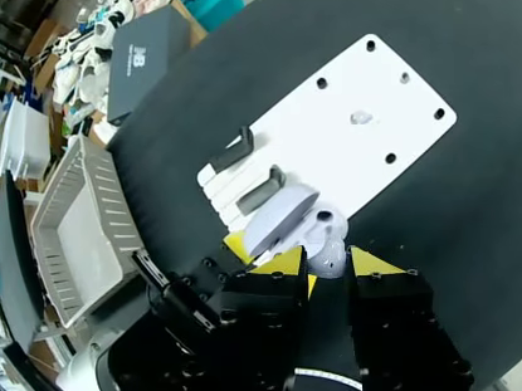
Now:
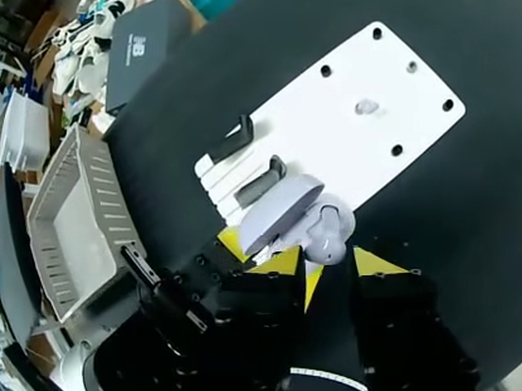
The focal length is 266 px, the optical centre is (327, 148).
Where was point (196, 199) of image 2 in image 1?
[199, 207]
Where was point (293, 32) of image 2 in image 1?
[290, 45]
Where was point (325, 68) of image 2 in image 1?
[321, 80]
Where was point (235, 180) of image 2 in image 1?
[237, 189]
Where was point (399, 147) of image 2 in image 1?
[392, 155]
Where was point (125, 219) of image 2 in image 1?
[130, 226]
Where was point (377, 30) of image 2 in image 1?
[371, 43]
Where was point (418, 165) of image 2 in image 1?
[411, 172]
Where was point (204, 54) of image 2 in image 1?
[204, 67]
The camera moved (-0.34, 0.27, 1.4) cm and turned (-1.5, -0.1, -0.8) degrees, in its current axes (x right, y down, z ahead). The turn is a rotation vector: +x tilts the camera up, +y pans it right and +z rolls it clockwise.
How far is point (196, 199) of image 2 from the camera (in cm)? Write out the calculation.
Same point in image 1: (199, 207)
Lens distortion: too large to triangulate
Estimated depth ≈ 30.5 cm
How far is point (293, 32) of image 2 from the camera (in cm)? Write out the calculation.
Same point in image 1: (290, 45)
Lens distortion: too large to triangulate
Estimated depth ≈ 32.7 cm
